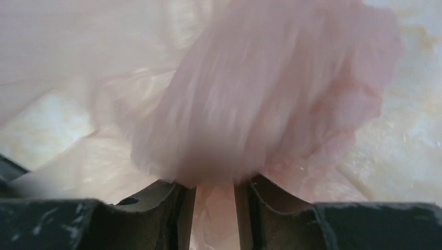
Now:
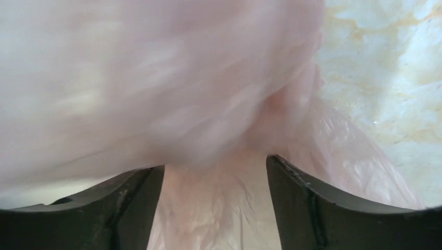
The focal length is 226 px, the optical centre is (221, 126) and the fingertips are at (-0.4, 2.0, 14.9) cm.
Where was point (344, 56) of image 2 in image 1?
[410, 67]
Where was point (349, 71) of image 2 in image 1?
[413, 84]
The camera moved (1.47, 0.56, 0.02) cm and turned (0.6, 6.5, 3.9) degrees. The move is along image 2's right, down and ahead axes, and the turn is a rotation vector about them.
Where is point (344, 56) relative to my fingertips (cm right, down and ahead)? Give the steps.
Same point in image 1: (410, 67)
Lens distortion: small
Corrected for the turn = (410, 67) rotated by (-0.6, -6.5, -3.9) degrees = (366, 63)
Shift in x = 366 - 344 = 22 px
Pixels from centre = 366 - 221 = 145 px
Depth = (focal length * move right - pixels from centre * move ahead) / shift = (226 * 1.47 - 145 * 0.02) / 22 = (332.22 - 2.9) / 22 = 329.32 / 22 = 15.0 cm
Right of the camera = (x - centre x) * depth / focal length = (344 - 221) * 15.0 / 226 = 8.2 cm
Down from the camera = (y - centre y) * depth / focal length = (56 - 126) * 15.0 / 226 = -4.6 cm
Offset = (right, down, depth) - fingertips = (8.2, -4.6, 15.0) - (-0.4, 2.0, 14.9) = (8.6, -6.6, 0.1) cm
Would the fingertips close on that exact spot? no
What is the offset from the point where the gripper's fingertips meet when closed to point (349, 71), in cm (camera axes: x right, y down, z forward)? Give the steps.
Same point in image 1: (413, 84)
Lens distortion: small
Corrected for the turn = (413, 84) rotated by (-0.6, -6.5, -3.9) degrees = (369, 79)
Shift in x = 369 - 349 = 20 px
Pixels from centre = 369 - 221 = 148 px
Depth = (focal length * move right - pixels from centre * move ahead) / shift = (226 * 1.47 - 148 * 0.02) / 20 = (332.22 - 2.96) / 20 = 329.26 / 20 = 16.5 cm
Right of the camera ~ 9.5 cm
Down from the camera ~ -4.1 cm
Offset = (right, down, depth) - fingertips = (9.5, -4.1, 16.5) - (-0.4, 2.0, 14.9) = (9.9, -6.1, 1.6) cm
Would the fingertips close on that exact spot? no
